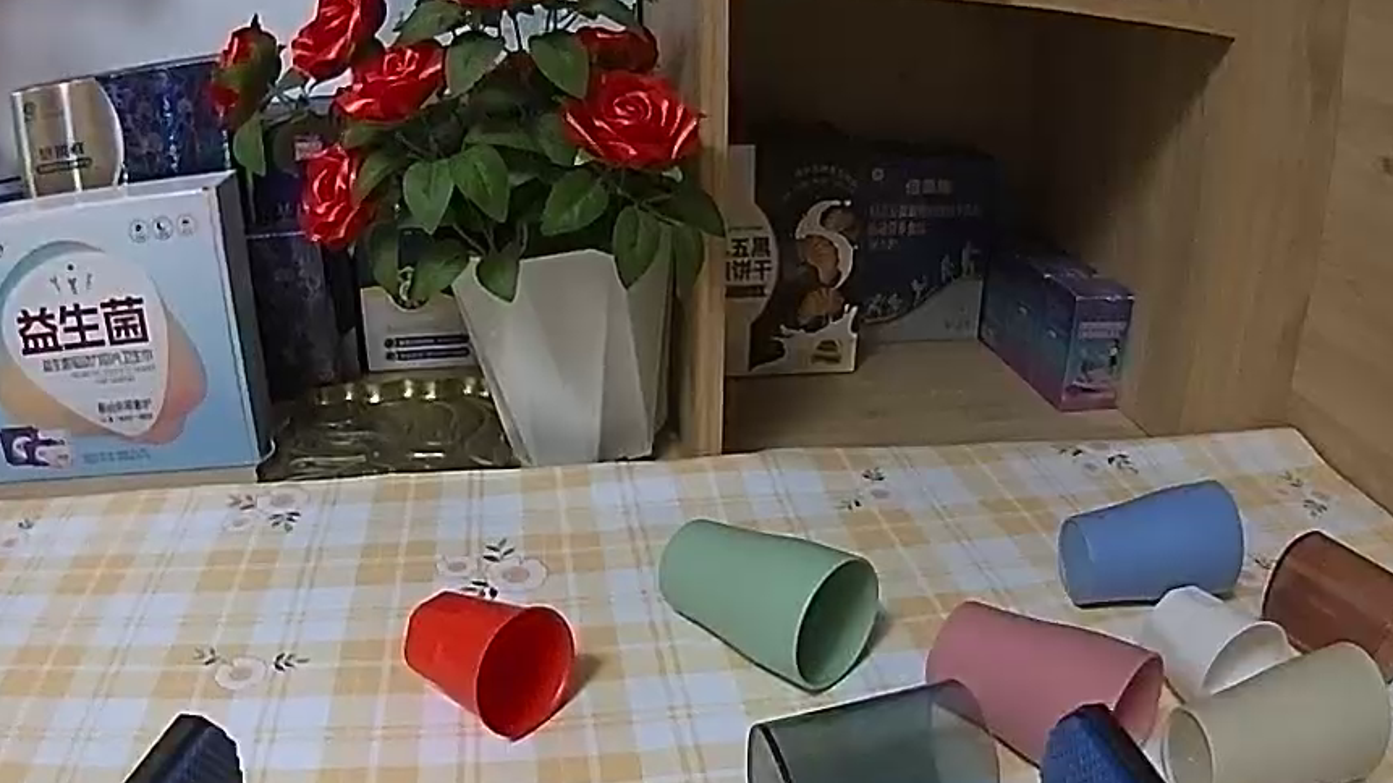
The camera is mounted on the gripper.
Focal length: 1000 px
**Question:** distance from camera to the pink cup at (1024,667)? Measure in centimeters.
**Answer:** Approx. 42.8 centimeters

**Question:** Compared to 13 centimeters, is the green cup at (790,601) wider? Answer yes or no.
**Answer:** No

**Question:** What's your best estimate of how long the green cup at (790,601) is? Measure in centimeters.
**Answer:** Approx. 12.1 centimeters

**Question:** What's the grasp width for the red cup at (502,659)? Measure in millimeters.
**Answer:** Approx. 85 millimeters

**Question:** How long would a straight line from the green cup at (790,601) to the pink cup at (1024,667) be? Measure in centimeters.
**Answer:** Approx. 11.8 centimeters

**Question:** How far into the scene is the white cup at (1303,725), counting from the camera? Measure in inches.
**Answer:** Approx. 14.6 inches

